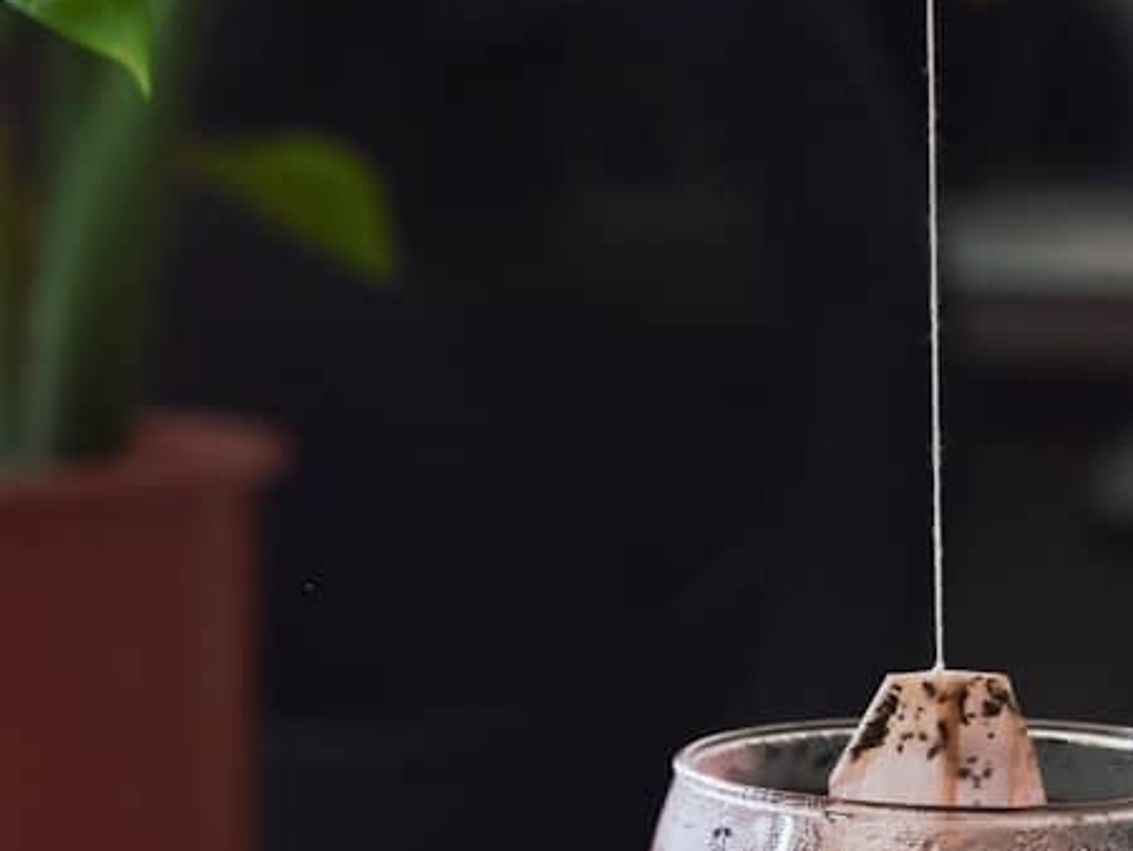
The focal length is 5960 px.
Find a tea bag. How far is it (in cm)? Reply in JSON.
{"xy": [940, 743], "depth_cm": 85.0}
